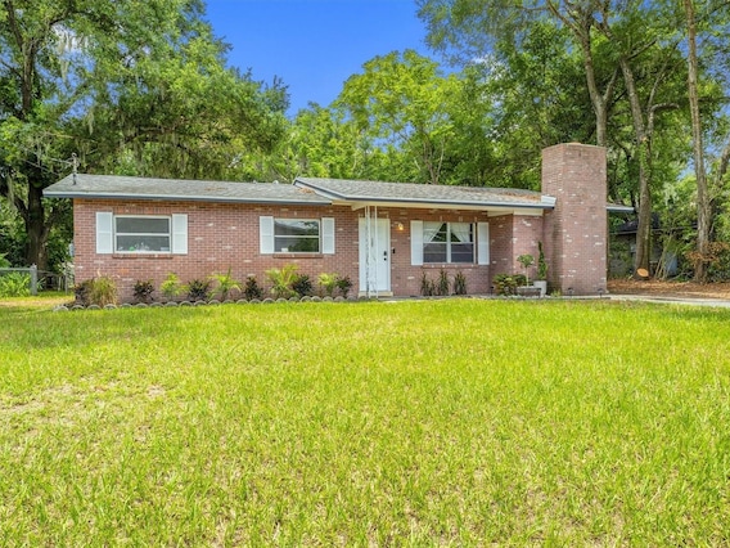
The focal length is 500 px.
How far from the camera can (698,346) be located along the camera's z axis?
5.62 meters

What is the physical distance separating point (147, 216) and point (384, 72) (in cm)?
1969

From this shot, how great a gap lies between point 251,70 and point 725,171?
1748 cm

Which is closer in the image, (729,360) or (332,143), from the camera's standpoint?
(729,360)

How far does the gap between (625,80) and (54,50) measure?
20.5 metres

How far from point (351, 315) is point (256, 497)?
6.13m

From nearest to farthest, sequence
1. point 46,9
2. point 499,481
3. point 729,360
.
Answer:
point 499,481 → point 729,360 → point 46,9

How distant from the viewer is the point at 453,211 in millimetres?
13975

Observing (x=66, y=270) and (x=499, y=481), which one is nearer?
(x=499, y=481)

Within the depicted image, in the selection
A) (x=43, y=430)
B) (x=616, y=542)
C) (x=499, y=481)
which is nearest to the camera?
(x=616, y=542)

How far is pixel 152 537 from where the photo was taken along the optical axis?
2009 millimetres

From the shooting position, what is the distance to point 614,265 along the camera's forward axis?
23.1m

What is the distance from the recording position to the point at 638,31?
17806mm

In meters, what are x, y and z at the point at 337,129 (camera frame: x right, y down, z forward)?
(-1.64, -8.50, 29.23)

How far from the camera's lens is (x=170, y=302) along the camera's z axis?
1098cm

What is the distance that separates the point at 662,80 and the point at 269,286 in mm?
17066

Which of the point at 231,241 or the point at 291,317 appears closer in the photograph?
the point at 291,317

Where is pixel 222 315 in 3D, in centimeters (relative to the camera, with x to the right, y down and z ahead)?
(-245, 72, 849)

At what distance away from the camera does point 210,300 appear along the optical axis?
1135 centimetres

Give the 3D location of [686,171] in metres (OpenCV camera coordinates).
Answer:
(19.04, -6.05, 30.15)

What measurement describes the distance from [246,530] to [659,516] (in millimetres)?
1785

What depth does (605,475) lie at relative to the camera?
256cm

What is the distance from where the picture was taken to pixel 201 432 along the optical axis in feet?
9.97
